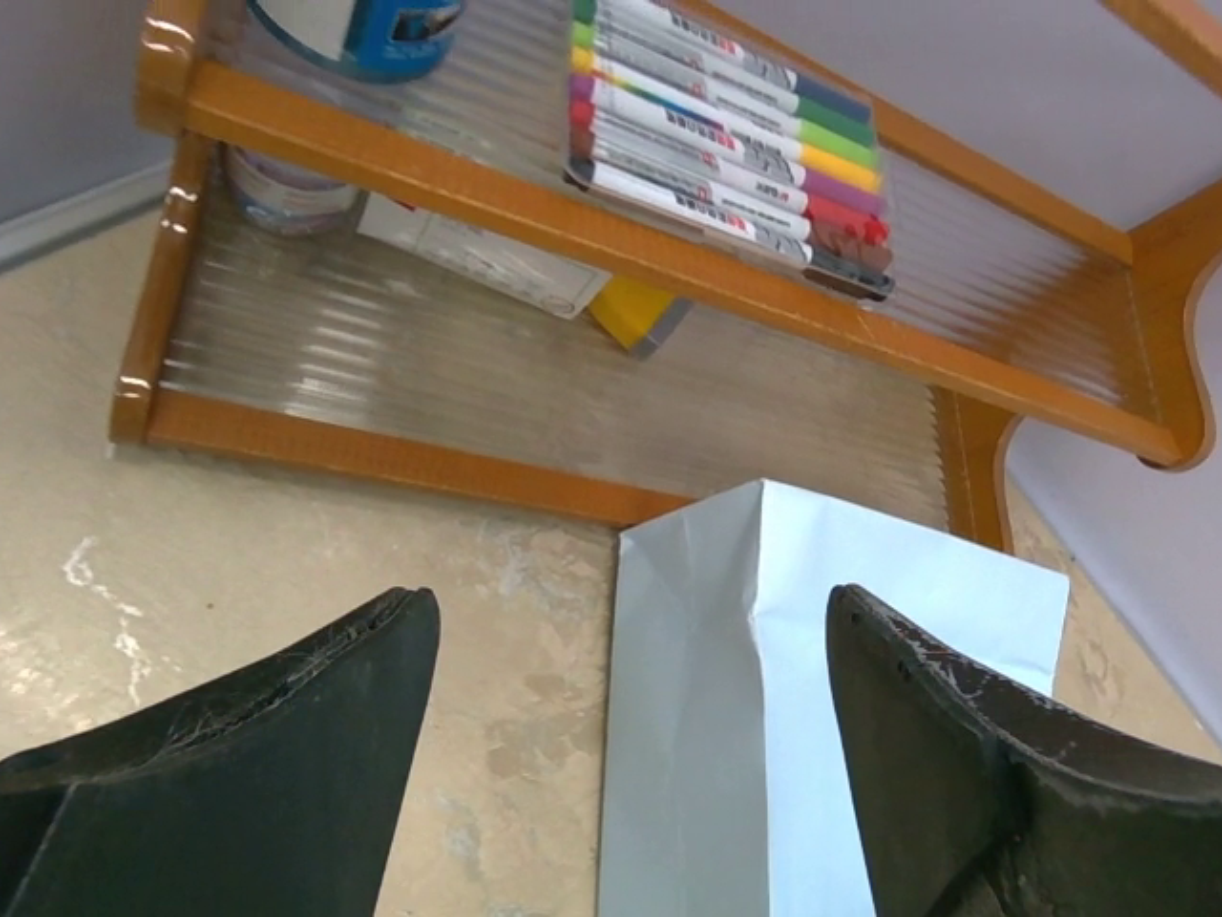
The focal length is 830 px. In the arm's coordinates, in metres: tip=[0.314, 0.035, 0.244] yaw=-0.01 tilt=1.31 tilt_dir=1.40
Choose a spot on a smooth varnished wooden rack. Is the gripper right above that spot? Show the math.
Smooth varnished wooden rack: at (1054, 344)
Where the gripper would land: (347, 729)
Offset right in the picture ~ 0.284 m
Offset up in the picture ~ 0.190 m
Picture right, in the arm's axes = (cos(yaw), sin(yaw)) = (cos(-0.01), sin(-0.01)) = (1.000, -0.010)
Picture up, in the arm's axes = (-sin(yaw), cos(yaw)) = (0.010, 1.000)
Move = offset right * picture right + offset up * picture up = 0.284 * (1.000, -0.010) + 0.190 * (0.010, 1.000) = (0.286, 0.187) m
New position = tip + move = (0.314, 0.035) + (0.286, 0.187) = (0.600, 0.222) m
Length of the move = sqrt(0.286**2 + 0.187**2) = 0.342 m
Lined up (within 0.02 m)? 0.342 >= 0.02, so no
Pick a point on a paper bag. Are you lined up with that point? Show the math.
Paper bag: at (728, 816)
Where the gripper would land: (347, 729)
Offset right in the picture ~ 0.120 m
Offset up in the picture ~ -0.033 m
Picture right, in the arm's axes = (cos(yaw), sin(yaw)) = (cos(-0.01), sin(-0.01)) = (1.000, -0.010)
Picture up, in the arm's axes = (-sin(yaw), cos(yaw)) = (0.010, 1.000)
Move = offset right * picture right + offset up * picture up = 0.120 * (1.000, -0.010) + (-0.033) * (0.010, 1.000) = (0.120, -0.034) m
New position = tip + move = (0.314, 0.035) + (0.120, -0.034) = (0.434, 0.001) m
Length of the move = sqrt(0.120**2 + (-0.034)**2) = 0.125 m
Lined up (within 0.02 m)? 0.125 >= 0.02, so no
